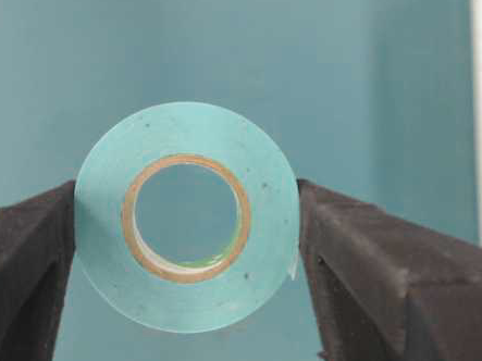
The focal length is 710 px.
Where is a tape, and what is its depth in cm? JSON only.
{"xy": [210, 293], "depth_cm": 16.4}
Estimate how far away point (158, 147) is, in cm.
16.3
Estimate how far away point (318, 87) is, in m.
0.344
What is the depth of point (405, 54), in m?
0.346
